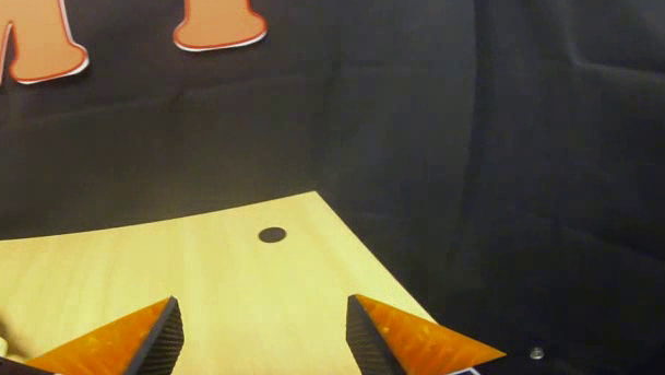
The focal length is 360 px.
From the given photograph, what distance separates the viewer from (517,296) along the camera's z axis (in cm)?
69.2

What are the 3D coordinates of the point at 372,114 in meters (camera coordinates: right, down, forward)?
(0.089, -0.172, 0.732)

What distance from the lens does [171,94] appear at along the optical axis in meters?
0.55

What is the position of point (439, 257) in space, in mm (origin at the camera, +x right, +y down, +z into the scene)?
(270, 197, 835)

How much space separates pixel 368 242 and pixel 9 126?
89.8 cm

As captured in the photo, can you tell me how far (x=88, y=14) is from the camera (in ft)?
1.30

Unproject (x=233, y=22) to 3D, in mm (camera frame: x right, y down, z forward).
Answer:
(-158, -316, 518)

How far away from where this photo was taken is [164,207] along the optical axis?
2.229ft

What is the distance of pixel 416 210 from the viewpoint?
2.710ft

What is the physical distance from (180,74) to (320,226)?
413 mm

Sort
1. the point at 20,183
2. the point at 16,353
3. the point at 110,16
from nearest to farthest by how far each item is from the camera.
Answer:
the point at 16,353 < the point at 110,16 < the point at 20,183

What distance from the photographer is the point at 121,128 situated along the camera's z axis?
539 mm

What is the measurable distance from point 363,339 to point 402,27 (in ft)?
2.24

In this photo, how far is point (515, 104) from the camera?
0.57 m

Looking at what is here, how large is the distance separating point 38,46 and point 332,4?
0.54 meters

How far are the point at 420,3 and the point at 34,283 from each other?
96.0 cm

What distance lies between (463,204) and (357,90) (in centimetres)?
36.0

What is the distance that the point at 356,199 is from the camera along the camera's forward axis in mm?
861

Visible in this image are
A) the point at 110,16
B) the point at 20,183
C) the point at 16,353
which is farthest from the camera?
the point at 20,183

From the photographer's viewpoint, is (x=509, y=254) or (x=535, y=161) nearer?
(x=535, y=161)

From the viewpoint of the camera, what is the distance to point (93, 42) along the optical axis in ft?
1.40

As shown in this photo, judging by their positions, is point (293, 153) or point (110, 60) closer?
point (110, 60)

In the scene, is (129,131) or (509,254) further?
(509,254)
